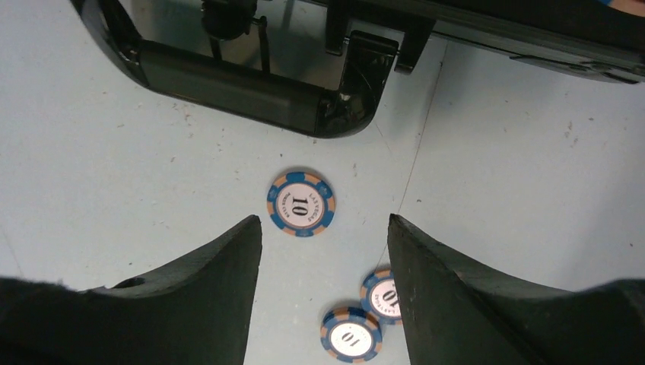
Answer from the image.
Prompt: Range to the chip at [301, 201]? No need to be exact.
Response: 19 cm

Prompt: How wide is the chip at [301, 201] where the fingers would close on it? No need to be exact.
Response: 4 cm

